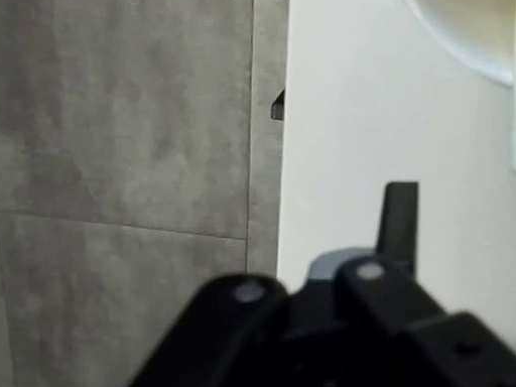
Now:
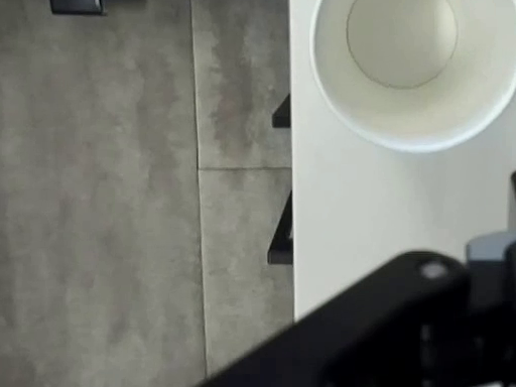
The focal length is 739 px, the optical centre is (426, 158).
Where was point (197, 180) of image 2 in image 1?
[251, 1]
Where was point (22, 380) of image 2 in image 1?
[68, 182]
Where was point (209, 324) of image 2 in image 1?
[254, 154]
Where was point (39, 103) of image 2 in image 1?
out of view
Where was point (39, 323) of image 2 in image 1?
[85, 128]
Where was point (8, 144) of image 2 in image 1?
out of view
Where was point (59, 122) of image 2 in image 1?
out of view
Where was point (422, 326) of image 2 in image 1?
on the gripper
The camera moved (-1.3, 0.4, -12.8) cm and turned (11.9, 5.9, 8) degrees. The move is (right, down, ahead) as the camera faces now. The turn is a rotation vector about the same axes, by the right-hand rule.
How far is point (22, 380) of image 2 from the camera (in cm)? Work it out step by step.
In image 1: (68, 182)
Lens distortion: small
With the camera's turn undone = (68, 182) rotated by (-11.9, -5.9, -8) degrees = (-28, 406)
Parallax in x = -28 - 22 = -50 px
Pixels from centre = -28 - 426 = -454 px
Depth = (focal length * move right - pixels from centre * move ahead) / parallax = (739 * (-1.3) - (-454) * (-12.8)) / (-50) = (-960.7 - 5811.2) / (-50) = -6771.9 / (-50) = 135.4 cm
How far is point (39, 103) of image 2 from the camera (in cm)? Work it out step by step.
In image 1: out of view, so can't triangulate
Estimated depth: about 124.5 cm
